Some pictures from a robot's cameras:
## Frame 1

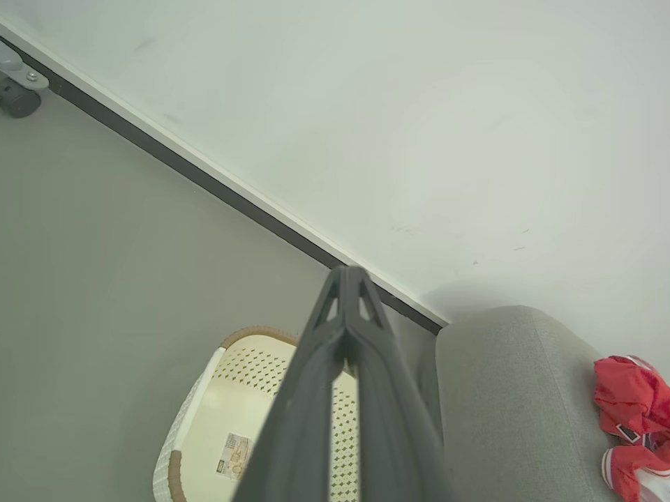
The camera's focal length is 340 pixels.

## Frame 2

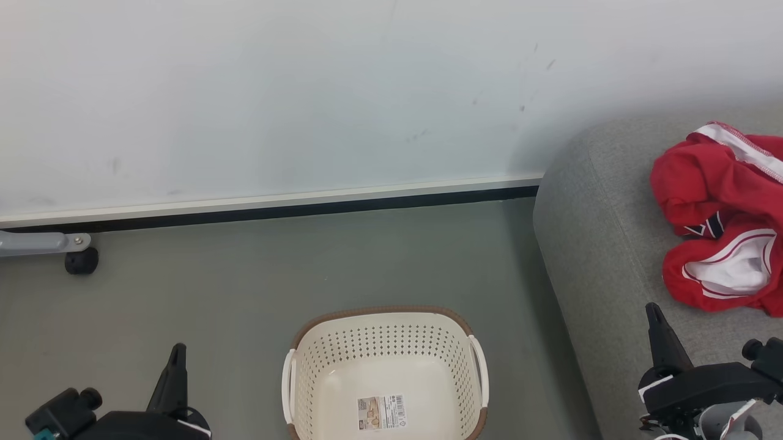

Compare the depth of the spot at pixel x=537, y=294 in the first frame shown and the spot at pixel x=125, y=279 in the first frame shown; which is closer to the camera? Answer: The spot at pixel x=125, y=279 in the first frame shown is closest.
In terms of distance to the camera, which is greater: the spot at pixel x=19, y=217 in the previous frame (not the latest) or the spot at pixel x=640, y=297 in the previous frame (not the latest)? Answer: Farther: the spot at pixel x=640, y=297 in the previous frame (not the latest)
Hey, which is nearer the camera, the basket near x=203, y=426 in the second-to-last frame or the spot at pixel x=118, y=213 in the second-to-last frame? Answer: The closer one is the basket near x=203, y=426 in the second-to-last frame.
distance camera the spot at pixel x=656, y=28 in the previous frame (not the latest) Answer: Depth: 17.1 inches.
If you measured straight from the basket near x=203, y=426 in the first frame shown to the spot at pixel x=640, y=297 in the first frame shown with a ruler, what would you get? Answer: Estimated: 37.7 inches.
